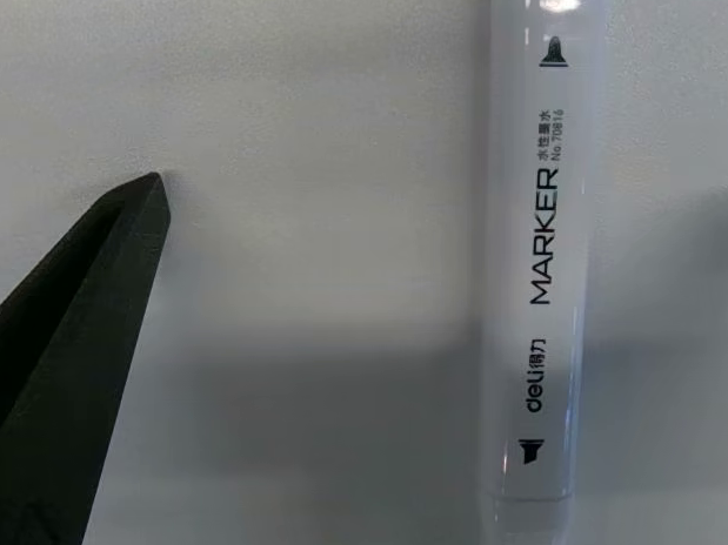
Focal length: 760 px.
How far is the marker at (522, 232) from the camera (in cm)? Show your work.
True span: about 1.7 cm
Endpoints: (481, 231), (591, 235)
Span in the image = sqrt((591 - 481)^2 + (235 - 231)^2) = 110 px
Distance from the camera = focal length * true span / span in the image = 760 * 1.7 / 110 = 11.7 cm
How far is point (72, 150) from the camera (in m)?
0.122
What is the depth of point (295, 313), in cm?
12.7
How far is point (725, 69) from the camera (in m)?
0.119
